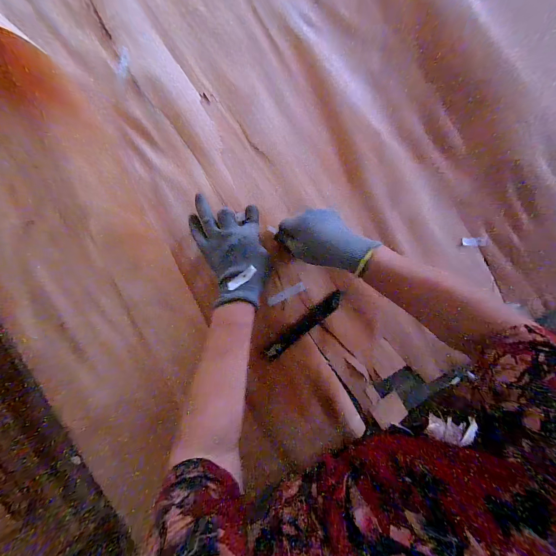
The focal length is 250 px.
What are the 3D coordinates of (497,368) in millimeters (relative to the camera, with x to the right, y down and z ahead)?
(215, 89, 245)

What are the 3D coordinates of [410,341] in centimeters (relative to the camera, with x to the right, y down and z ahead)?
(22.2, 10.6, 42.0)

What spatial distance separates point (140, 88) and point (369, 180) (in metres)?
0.394

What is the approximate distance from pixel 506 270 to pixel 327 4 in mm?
542

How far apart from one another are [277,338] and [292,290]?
8.1 centimetres

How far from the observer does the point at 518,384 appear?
8.64 inches

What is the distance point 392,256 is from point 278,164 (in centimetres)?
24.0

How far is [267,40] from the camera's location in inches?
16.00

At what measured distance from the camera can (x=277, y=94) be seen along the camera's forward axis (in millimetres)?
409

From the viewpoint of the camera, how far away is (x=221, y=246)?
0.354 meters

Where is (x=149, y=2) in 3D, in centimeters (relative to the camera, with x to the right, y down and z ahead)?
(-20.2, -43.4, 39.4)

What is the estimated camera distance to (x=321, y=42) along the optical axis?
40.8 cm

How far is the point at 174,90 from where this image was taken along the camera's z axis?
0.396 metres

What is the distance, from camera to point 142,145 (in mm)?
394

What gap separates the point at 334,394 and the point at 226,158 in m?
0.423

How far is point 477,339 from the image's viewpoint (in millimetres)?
276

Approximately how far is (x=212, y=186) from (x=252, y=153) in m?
0.085

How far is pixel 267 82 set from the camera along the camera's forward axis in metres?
0.407
